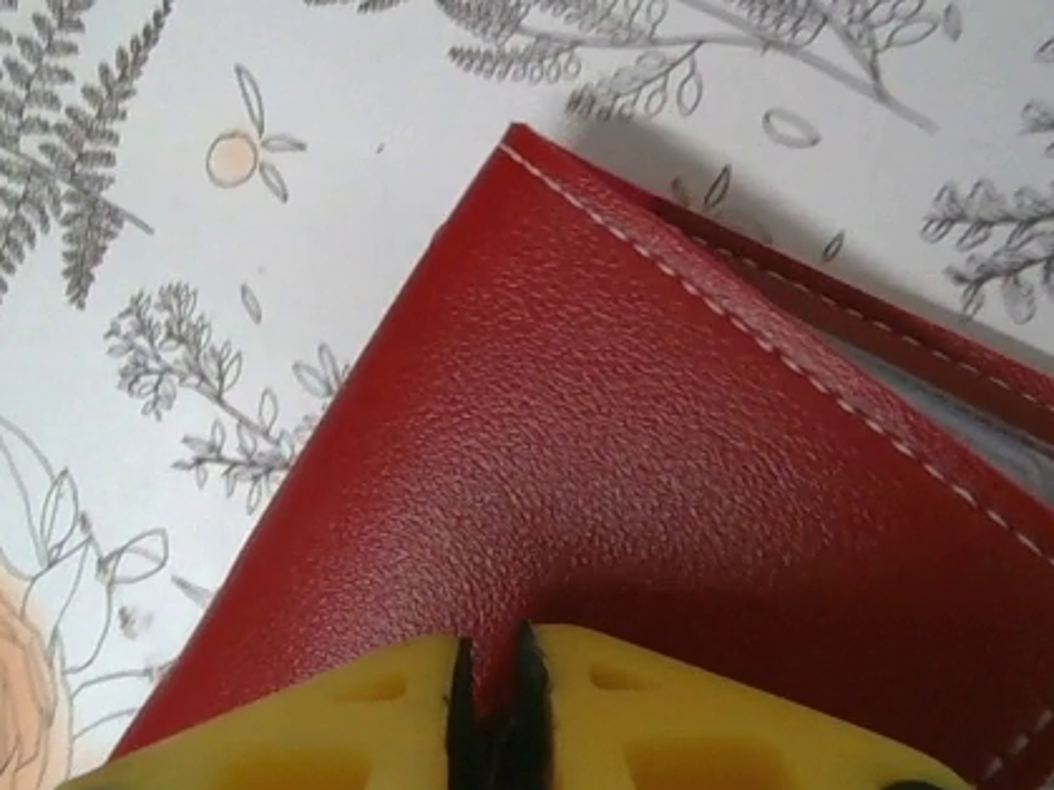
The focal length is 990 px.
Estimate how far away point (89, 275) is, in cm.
14.6
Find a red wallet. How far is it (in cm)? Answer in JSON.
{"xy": [622, 423], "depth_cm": 9.5}
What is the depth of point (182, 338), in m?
0.137
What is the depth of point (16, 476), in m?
0.144
